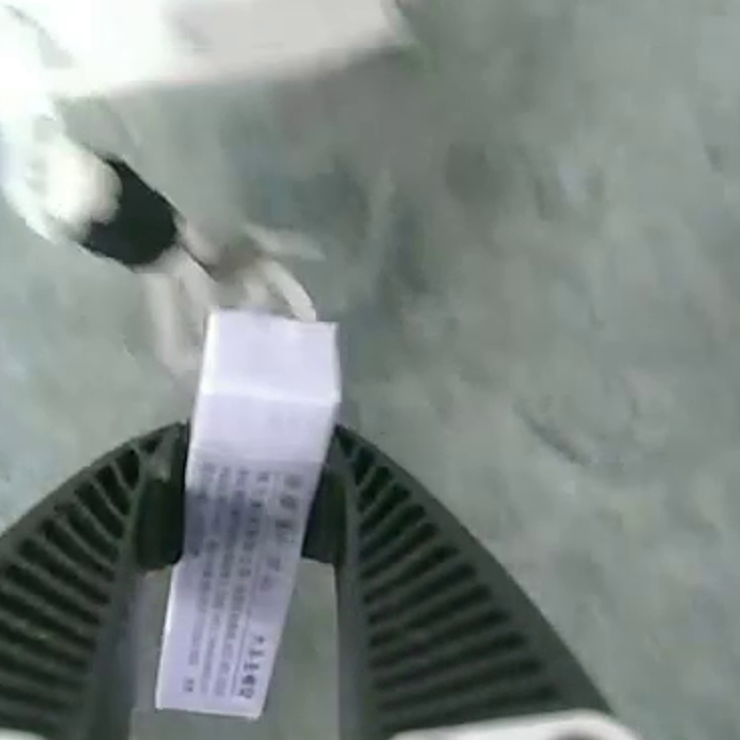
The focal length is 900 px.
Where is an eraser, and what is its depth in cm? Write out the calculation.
Pixel: (266, 389)
Edges: (186, 506), (303, 524)
Span in the image = √((303 − 186)² + (524 − 506)²) = 118 px
Actual span ≈ 1.7 cm
Depth = focal length × actual span / span in the image = 900 × 1.7 / 118 = 13.0 cm
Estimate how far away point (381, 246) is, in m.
0.327
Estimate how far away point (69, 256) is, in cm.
36.2
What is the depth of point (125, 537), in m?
0.110
